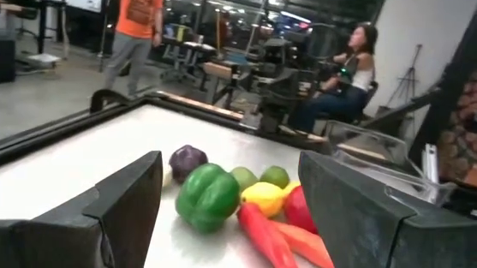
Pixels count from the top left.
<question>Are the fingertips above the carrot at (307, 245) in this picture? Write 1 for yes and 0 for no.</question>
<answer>1</answer>
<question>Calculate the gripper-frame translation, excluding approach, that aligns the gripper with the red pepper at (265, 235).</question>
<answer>0.059 m right / 0.188 m down</answer>
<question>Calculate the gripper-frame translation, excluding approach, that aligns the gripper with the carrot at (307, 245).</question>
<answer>0.115 m right / 0.211 m down</answer>
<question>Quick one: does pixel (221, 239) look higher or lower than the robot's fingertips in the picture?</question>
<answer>lower</answer>
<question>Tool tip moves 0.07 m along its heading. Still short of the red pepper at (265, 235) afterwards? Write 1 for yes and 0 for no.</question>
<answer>1</answer>
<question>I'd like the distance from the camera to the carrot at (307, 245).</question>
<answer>0.341 m</answer>
